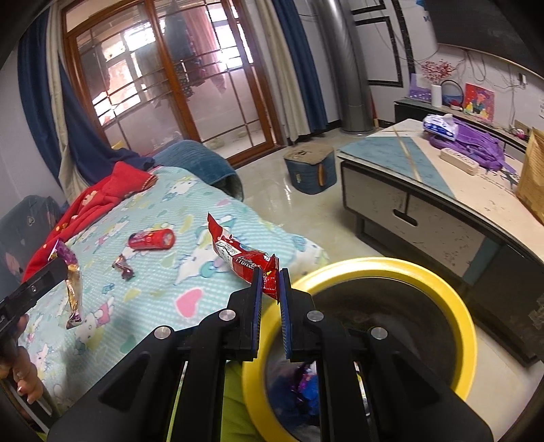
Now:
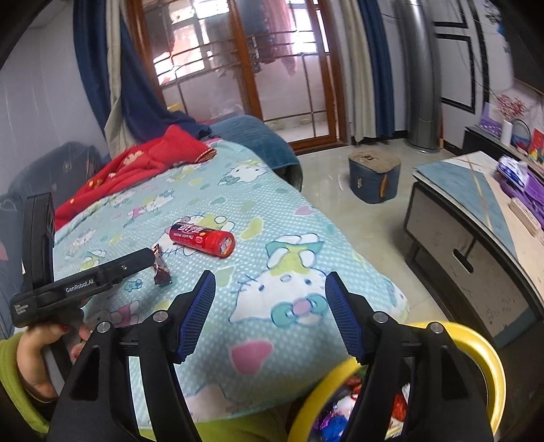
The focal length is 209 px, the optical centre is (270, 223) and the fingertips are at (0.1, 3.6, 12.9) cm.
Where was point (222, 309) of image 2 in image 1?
[170, 280]
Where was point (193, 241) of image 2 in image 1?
[145, 242]
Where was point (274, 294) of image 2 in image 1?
[201, 259]
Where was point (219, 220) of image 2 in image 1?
[164, 225]
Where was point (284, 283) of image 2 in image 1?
[207, 250]
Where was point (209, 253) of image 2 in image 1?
[157, 248]
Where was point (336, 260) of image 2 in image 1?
[245, 227]
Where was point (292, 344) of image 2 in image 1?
[215, 286]
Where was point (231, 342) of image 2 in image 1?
[175, 297]
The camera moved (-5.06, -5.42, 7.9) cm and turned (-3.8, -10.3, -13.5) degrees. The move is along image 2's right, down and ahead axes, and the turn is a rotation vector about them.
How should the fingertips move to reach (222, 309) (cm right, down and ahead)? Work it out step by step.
Match in image 1: (170, 280)
Lens distortion: noticeable, but triangulation still works here
With the camera's turn undone = (170, 280) rotated by (3.8, 10.3, 13.5) degrees = (206, 243)
Shift in y = 243 − 309 = -66 px
Pixels from centre = 243 − 223 = 20 px
Depth = (focal length × move down − pixels from centre × move ahead) ÷ shift = (209 × (-5.42) − 20 × 7.9) ÷ (-66) = (-1132.78 − 158) ÷ (-66) = -1290.78 ÷ (-66) = 19.6 cm
Right of the camera ≈ -4.8 cm
Down from the camera ≈ 8.7 cm
From the fingertips = (right, down, depth) − fingertips = (-4.8, 8.7, 19.6) − (0.1, 3.6, 12.9) = (-4.9, 5.1, 6.7) cm
Between the fingers? no
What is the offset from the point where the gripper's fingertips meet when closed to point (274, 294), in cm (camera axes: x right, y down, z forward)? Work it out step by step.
Match in image 1: (201, 259)
Lens distortion: small
With the camera's turn undone = (201, 259) rotated by (3.8, 10.3, 13.5) degrees = (236, 232)
Shift in y = 232 − 294 = -62 px
Pixels from centre = 232 − 223 = 9 px
Depth = (focal length × move down − pixels from centre × move ahead) ÷ shift = (209 × (-5.42) − 9 × 7.9) ÷ (-62) = (-1132.78 − 71.1) ÷ (-62) = -1203.88 ÷ (-62) = 19.4 cm
Right of the camera ≈ 0.4 cm
Down from the camera ≈ 6.9 cm
From the fingertips = (right, down, depth) − fingertips = (0.4, 6.9, 19.4) − (0.1, 3.6, 12.9) = (0.3, 3.3, 6.5) cm
Between the fingers? no
